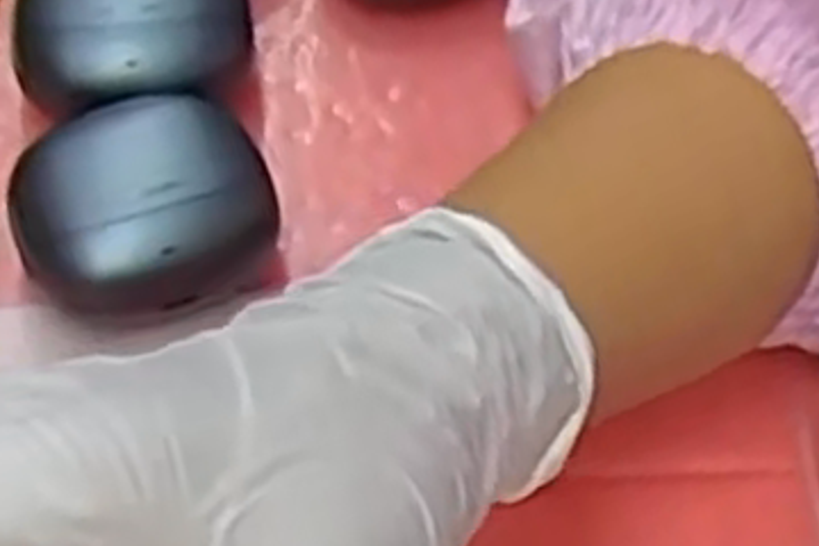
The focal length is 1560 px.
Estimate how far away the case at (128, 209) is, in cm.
35.0
